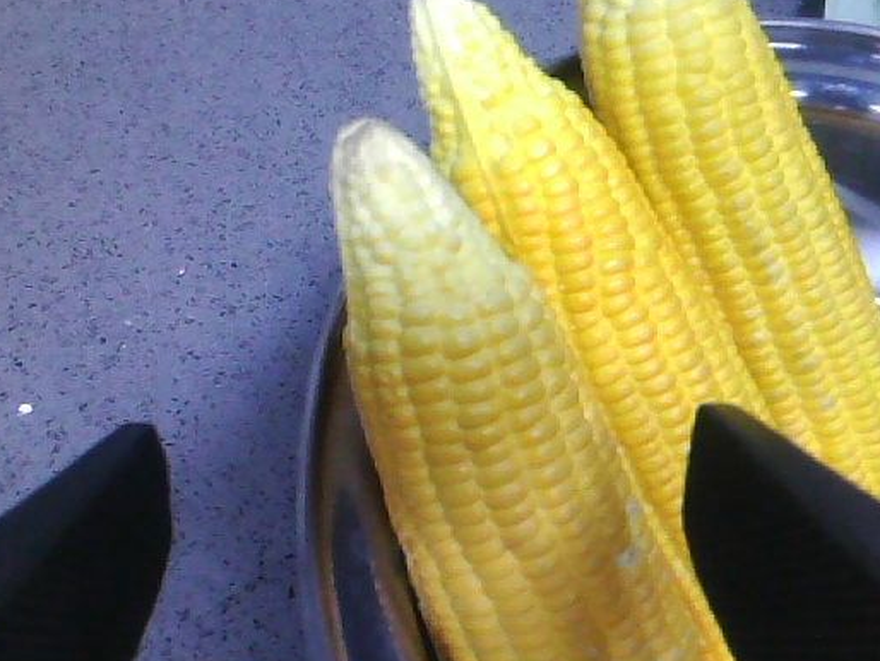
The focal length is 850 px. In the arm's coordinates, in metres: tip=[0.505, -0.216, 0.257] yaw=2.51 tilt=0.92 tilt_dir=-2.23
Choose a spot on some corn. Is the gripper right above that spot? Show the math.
Corn: pixel (557, 593)
Spot straight below the gripper: (409, 532)
Offset right in the picture ≈ 0.026 m
Offset up in the picture ≈ -0.010 m
Picture right, in the arm's axes = (cos(yaw), sin(yaw)) = (cos(2.51), sin(2.51)) = (-0.807, 0.590)
Picture up, in the arm's axes = (-sin(yaw), cos(yaw)) = (-0.590, -0.807)
Move = offset right × picture right + offset up × picture up = 0.026 × (-0.807, 0.590) + (-0.010) × (-0.590, -0.807) = (-0.015, 0.023) m
Target = tip + move = (0.505, -0.216) + (-0.015, 0.023) = (0.490, -0.193) m
Length of the move = √((-0.015)² + 0.023²) = 0.027 m
Lined up (within 0.02 m)? 0.027 ≥ 0.02, so no
